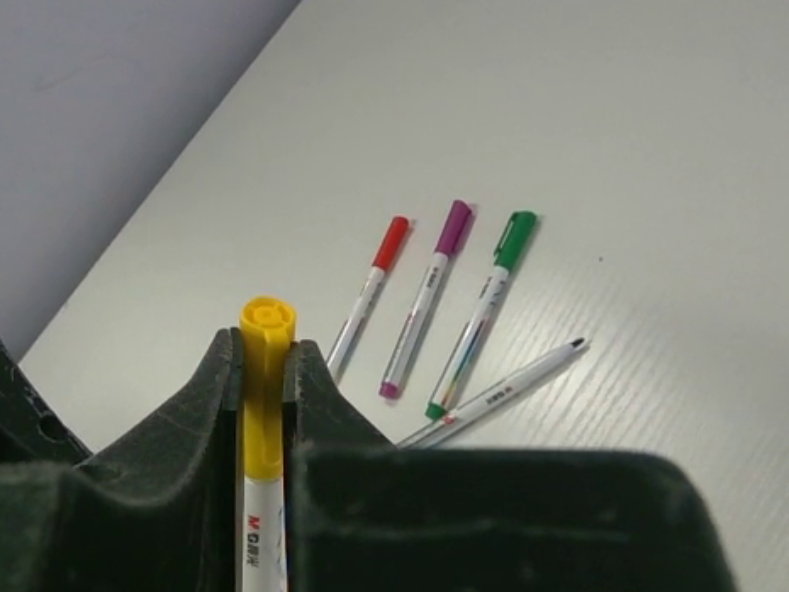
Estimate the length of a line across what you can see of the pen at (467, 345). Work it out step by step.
Real span ≈ 13.7 cm
Edges: (435, 418), (526, 212)
Span in pixels = √((526 − 435)² + (418 − 212)²) = 225 px
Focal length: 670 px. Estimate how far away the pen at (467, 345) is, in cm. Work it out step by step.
Distance = focal length × real span ÷ span in pixels = 670 × 13.7 ÷ 225 = 40.8 cm
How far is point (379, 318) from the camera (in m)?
0.44
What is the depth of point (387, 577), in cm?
3.4
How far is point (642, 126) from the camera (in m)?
0.40
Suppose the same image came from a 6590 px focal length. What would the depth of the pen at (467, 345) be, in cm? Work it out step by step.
Distance = focal length × real span ÷ span in pixels = 6590 × 13.7 ÷ 225 = 401.3 cm
